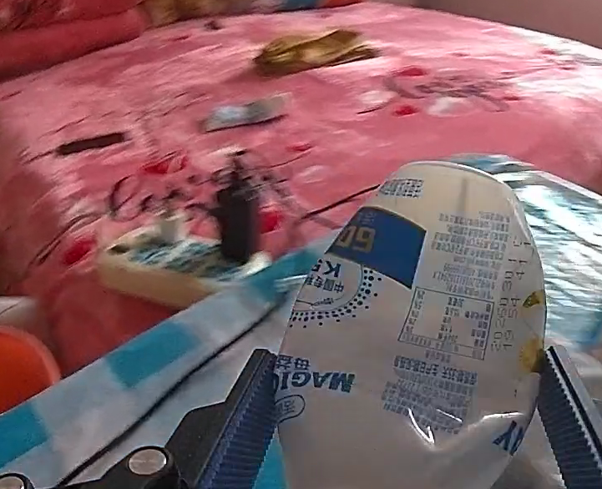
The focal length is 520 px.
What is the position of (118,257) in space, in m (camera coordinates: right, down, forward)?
(-0.189, 0.014, 0.506)

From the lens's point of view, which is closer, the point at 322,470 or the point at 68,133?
the point at 322,470

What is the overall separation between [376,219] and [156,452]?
0.239 feet

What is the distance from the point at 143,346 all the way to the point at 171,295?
179mm

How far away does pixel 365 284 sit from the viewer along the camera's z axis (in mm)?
115

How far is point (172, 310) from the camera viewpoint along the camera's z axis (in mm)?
484

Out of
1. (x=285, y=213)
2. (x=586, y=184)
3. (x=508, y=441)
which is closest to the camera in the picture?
(x=508, y=441)

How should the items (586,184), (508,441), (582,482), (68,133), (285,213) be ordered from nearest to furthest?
(582,482), (508,441), (285,213), (586,184), (68,133)

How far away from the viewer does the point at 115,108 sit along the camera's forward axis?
1075 mm

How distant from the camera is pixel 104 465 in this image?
24.1cm

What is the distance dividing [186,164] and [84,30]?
1101mm

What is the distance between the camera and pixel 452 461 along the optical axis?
9.3cm

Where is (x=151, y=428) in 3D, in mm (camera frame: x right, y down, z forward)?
(-85, 98, 261)

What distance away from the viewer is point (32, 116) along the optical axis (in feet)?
3.496

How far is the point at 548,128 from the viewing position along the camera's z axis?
0.789 m

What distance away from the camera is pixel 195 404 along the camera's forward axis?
274 mm

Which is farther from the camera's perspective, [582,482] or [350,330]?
[350,330]

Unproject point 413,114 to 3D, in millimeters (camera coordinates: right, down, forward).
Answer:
(194, -230, 874)

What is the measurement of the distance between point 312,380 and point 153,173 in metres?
0.722

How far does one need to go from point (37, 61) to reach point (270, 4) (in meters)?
0.936

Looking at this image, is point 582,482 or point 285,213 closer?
point 582,482

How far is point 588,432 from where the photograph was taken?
0.247 ft

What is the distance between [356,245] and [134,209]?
24.08 inches
